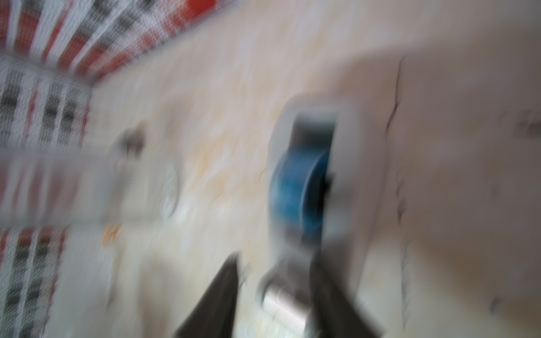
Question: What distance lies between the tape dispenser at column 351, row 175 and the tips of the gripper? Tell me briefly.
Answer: Approximately 0.059 m.

